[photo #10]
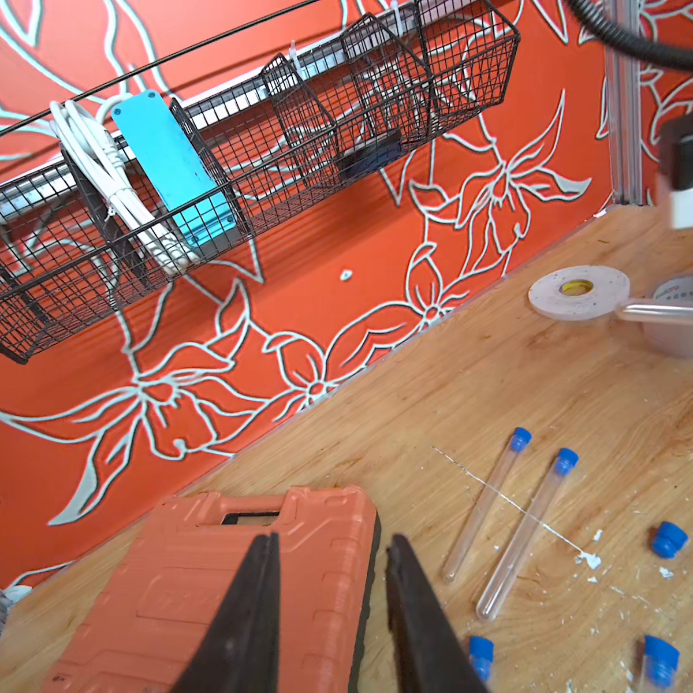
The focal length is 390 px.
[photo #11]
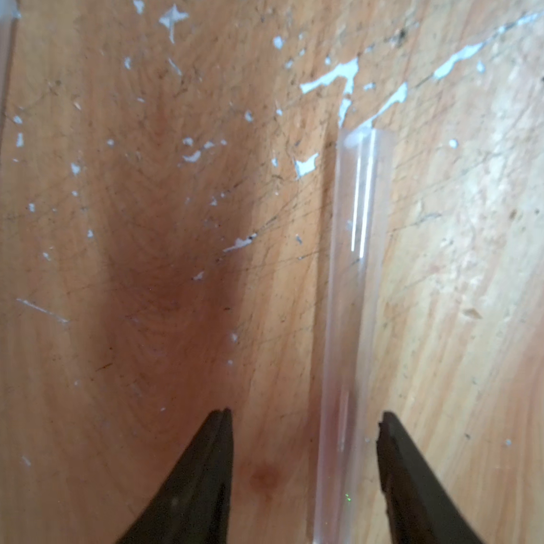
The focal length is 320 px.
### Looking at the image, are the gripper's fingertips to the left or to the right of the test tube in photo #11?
left

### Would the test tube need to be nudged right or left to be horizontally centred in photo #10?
left

